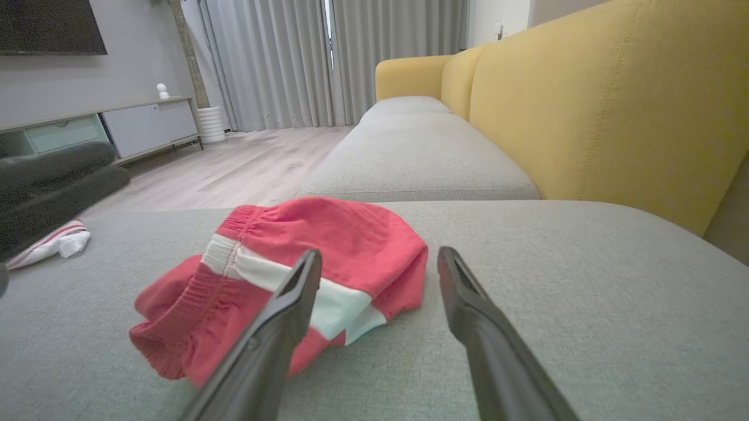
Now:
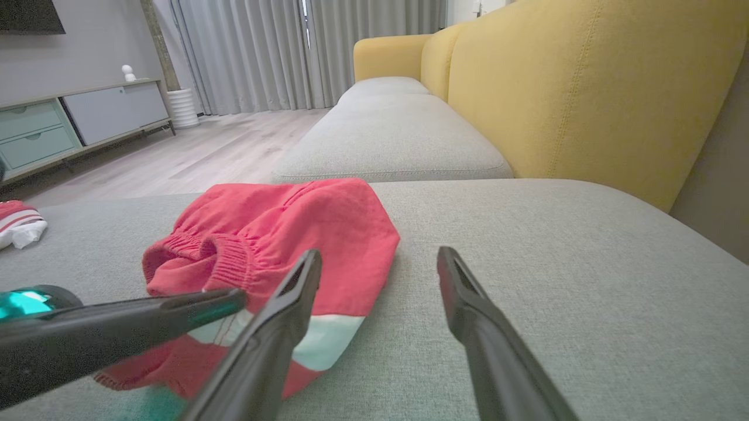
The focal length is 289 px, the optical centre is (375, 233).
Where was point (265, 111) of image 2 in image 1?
[289, 128]
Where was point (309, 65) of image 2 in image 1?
[332, 84]
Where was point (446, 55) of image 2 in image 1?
[468, 76]
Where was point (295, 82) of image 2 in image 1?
[318, 101]
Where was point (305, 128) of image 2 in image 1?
[327, 145]
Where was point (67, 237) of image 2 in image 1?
[109, 248]
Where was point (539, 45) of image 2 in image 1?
[566, 68]
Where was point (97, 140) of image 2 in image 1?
[131, 153]
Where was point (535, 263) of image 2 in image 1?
[571, 289]
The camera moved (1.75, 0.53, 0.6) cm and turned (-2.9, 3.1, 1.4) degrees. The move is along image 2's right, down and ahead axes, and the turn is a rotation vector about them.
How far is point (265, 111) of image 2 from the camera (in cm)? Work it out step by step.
Same point in image 1: (289, 128)
Lens distortion: small
Corrected for the turn = (289, 128) rotated by (2.9, -3.1, -1.4) degrees = (267, 111)
Disparity in x = 267 - 265 = 2 px, too small to triangulate
Depth ≈ 356.1 cm
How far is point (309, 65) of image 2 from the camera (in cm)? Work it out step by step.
Same point in image 1: (332, 84)
Lens distortion: small
Corrected for the turn = (332, 84) rotated by (2.9, -3.1, -1.4) degrees = (310, 65)
Disparity in x = 310 - 309 = 1 px, too small to triangulate
Depth ≈ 331.4 cm
